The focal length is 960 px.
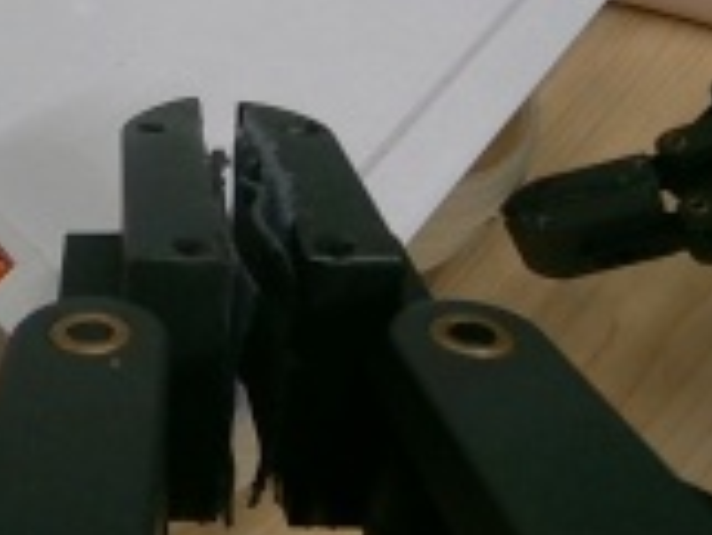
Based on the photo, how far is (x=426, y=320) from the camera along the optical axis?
0.078 metres

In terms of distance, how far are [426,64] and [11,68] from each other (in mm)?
60

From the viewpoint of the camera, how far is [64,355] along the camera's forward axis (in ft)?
0.221

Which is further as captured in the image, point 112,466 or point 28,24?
point 28,24

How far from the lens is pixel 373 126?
134mm

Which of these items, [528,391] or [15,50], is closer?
[528,391]

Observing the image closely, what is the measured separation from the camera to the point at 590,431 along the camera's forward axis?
0.068 metres

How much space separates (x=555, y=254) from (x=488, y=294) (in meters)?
0.054

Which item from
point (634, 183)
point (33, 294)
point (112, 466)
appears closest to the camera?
point (112, 466)

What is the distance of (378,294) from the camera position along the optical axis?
0.266ft

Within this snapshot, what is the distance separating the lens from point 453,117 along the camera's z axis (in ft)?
0.455

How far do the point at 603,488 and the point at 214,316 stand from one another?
1.22 inches

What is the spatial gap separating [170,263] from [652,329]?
1.008 ft

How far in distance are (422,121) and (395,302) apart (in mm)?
59

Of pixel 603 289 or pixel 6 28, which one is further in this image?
pixel 603 289

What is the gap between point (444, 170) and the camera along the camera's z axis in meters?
0.135

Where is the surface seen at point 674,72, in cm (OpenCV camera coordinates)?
(12.5, -8.0, 42.4)

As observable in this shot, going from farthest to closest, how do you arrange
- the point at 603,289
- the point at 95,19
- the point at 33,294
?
the point at 603,289 → the point at 95,19 → the point at 33,294

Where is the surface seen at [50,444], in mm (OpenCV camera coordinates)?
(-19, 11, 59)

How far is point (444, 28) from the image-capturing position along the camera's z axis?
14.6 centimetres

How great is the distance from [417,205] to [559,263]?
0.172m

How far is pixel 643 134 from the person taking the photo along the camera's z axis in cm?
40.2

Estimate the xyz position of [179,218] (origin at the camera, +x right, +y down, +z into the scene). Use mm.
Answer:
(-15, -4, 81)
